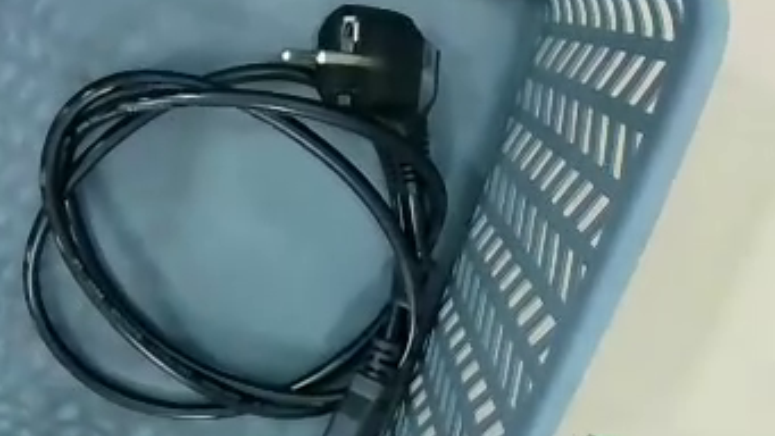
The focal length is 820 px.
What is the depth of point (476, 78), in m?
0.30
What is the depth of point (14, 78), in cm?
29.4
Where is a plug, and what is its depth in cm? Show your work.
Pixel: (373, 57)
Edges: (328, 18), (418, 114)
Size in pixels = √((418 - 328)² + (114 - 18)²) = 132 px
True size ≈ 4.4 cm
Depth = focal length × true size / size in pixels = 820 × 4.4 / 132 = 27.3 cm
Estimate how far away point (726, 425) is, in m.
0.36
